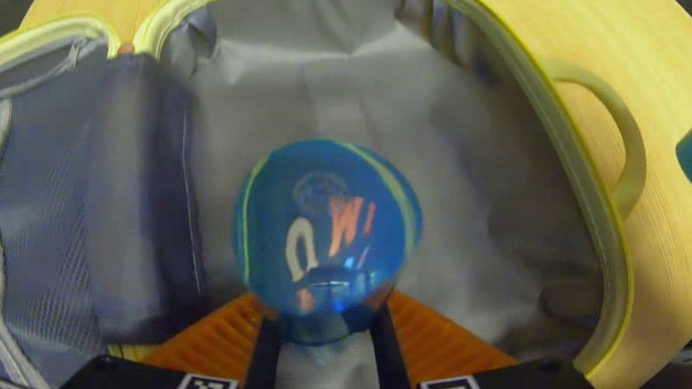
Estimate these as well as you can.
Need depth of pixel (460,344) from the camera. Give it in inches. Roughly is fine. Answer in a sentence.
Pixel (460,344) lies at roughly 4 in from the camera.
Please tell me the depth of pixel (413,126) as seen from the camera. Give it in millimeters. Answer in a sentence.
Pixel (413,126) appears at a camera distance of 248 mm.
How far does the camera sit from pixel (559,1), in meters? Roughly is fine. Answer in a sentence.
The distance from the camera to pixel (559,1) is 0.35 m.
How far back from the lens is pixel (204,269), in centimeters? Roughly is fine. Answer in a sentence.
Looking through the camera, pixel (204,269) is about 18 cm away.
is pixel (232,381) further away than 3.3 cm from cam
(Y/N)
Y.
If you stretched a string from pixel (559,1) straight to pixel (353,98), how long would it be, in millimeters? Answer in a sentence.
Taking depth into account, pixel (559,1) and pixel (353,98) are 378 mm apart.
